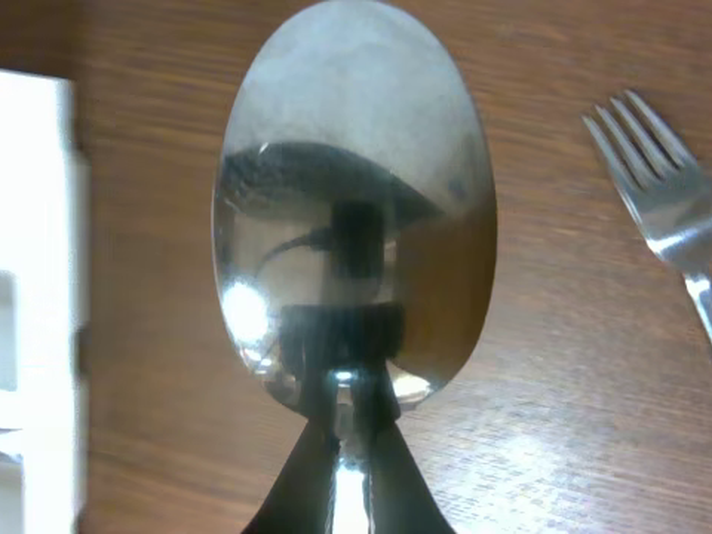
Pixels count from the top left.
**Question:** Which one's nearer, the spot at pixel <79, 410> or the spot at pixel <162, 120>?
**Answer:** the spot at pixel <162, 120>

**Question:** Which one's nearer, the spot at pixel <680, 92> or the spot at pixel <5, 260>?
**Answer:** the spot at pixel <680, 92>

**Question:** Find the distance between the spot at pixel <525, 190> and the camera. No need to be exact.
**Answer:** 188 mm

